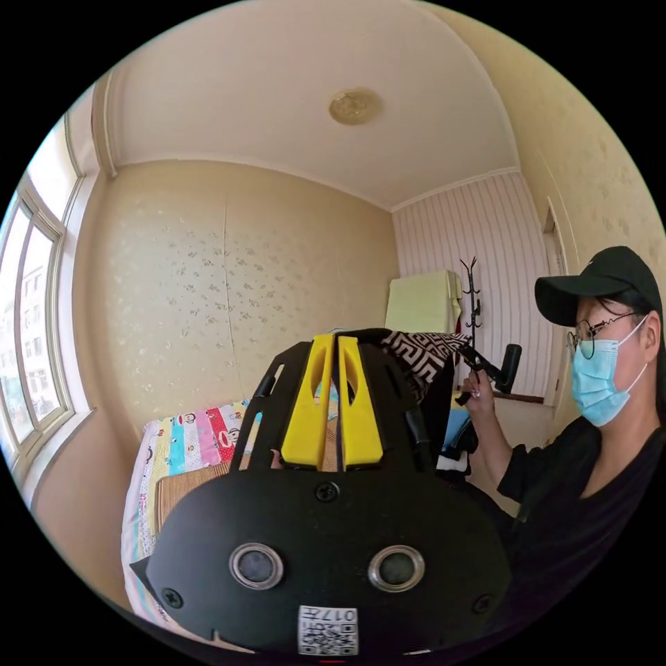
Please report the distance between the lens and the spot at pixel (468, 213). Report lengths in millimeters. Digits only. 1858
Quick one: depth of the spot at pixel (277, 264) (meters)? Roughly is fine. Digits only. 1.77
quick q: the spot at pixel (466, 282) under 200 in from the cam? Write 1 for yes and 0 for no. 1
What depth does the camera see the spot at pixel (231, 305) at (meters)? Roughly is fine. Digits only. 1.55
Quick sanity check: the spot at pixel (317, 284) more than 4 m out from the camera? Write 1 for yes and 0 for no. 0
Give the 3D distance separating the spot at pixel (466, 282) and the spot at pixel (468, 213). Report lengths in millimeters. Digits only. 928
